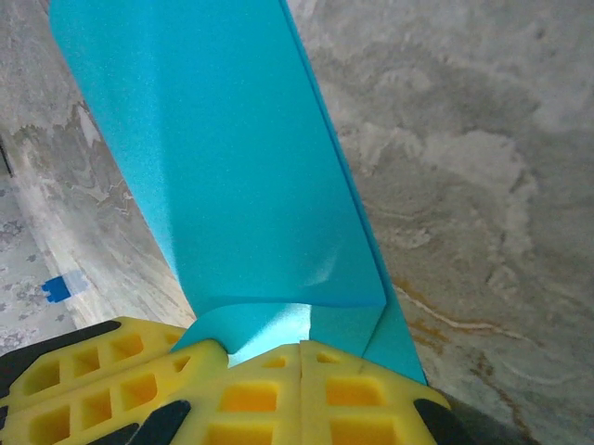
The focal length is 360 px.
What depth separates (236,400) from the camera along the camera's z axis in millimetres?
72

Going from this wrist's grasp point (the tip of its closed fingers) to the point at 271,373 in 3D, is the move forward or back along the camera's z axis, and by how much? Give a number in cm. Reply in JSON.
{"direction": "back", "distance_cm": 2.0}

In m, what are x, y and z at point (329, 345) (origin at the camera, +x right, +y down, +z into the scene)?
(0.008, 0.029, 0.086)

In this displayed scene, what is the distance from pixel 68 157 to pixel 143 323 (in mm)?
128

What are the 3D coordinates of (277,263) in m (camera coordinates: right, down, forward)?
(-0.005, 0.010, 0.088)

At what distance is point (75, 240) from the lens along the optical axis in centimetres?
29.3

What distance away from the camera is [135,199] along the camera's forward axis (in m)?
0.15

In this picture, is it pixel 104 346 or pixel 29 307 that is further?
pixel 29 307

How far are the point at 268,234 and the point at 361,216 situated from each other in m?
0.03

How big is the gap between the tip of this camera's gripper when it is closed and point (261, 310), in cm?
1.9

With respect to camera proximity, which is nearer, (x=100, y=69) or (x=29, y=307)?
(x=100, y=69)

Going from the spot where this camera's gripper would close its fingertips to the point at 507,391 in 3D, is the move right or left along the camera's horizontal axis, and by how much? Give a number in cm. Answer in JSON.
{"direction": "right", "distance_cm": 3.1}

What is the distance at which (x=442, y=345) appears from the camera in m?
0.06

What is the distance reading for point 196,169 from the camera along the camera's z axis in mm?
100

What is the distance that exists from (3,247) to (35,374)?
612 millimetres

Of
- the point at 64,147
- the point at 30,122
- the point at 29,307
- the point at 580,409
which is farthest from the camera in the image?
the point at 29,307

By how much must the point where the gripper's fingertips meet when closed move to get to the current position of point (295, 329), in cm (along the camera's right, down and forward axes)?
(-0.2, -0.8, 0.0)

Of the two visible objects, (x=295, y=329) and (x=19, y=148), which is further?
(x=19, y=148)

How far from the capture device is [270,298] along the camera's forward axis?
0.10m

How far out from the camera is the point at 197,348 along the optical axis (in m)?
0.12

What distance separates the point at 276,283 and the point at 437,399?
0.04m

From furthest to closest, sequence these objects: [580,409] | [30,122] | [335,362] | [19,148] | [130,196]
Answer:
[19,148] > [30,122] > [130,196] > [335,362] > [580,409]

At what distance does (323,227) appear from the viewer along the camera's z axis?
72 mm

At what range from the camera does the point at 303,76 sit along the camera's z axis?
0.06m

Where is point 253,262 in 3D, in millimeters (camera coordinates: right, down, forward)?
(-12, 11, 97)

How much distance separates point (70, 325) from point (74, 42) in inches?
26.06

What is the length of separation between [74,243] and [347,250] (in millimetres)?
306
